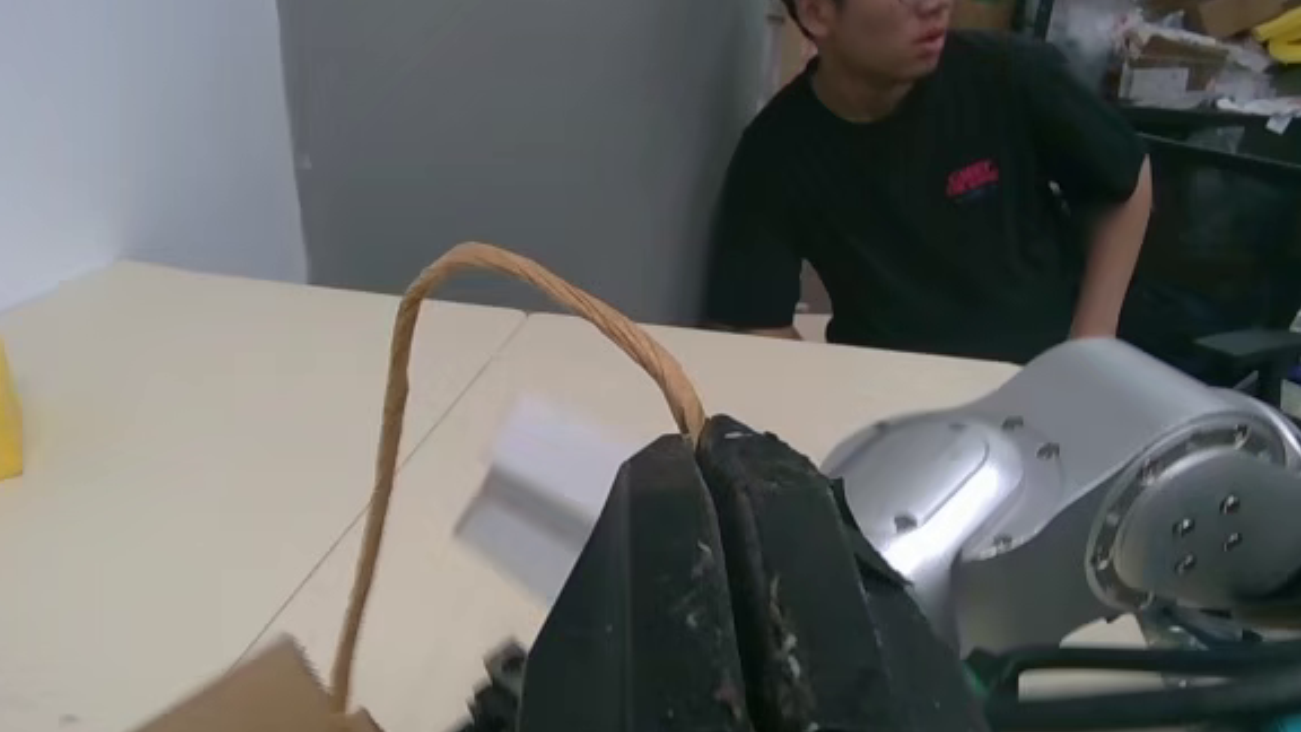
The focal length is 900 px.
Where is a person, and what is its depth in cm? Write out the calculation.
Location: (931, 141)
Endpoints: (787, 84), (1135, 134)
Size in the image = √((1135 − 787)² + (134 − 84)²) = 352 px
Physical size ≈ 38.9 cm
Distance = focal length × physical size ÷ size in the image = 900 × 38.9 ÷ 352 = 99.5 cm
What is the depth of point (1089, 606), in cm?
20.1
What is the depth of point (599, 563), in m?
0.070
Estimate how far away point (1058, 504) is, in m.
0.188
